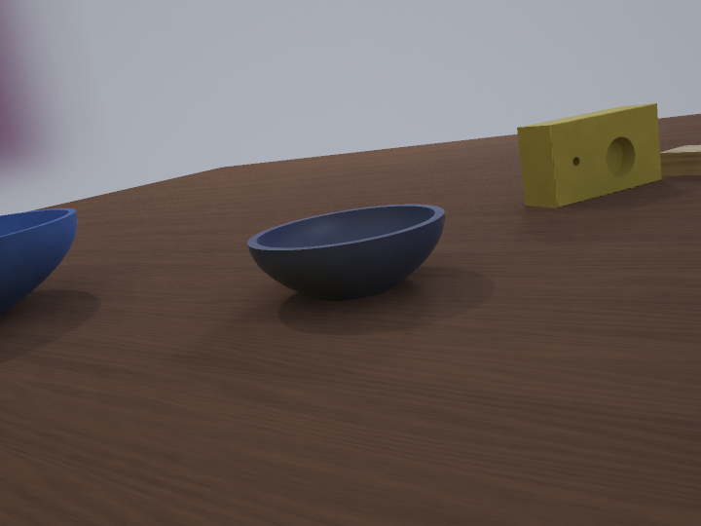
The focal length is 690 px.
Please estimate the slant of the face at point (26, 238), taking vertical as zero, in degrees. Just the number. 7
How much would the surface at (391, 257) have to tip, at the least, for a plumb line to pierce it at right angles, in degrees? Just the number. 62
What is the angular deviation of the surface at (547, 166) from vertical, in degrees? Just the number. 0
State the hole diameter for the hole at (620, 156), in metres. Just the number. 0.02
